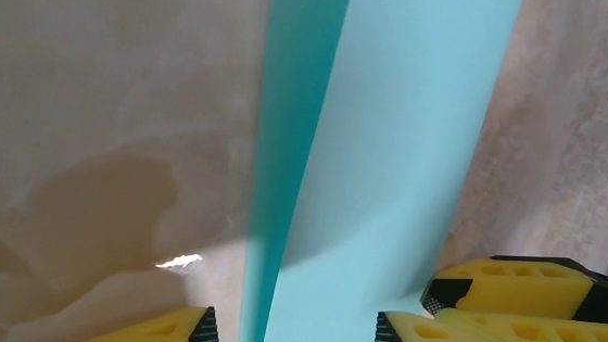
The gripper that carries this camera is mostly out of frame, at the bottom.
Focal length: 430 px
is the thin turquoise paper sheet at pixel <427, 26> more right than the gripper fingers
Yes.
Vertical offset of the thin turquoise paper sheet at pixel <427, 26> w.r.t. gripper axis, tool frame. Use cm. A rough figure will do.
up: 6
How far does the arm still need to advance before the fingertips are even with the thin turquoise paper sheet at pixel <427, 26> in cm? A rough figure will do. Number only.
6
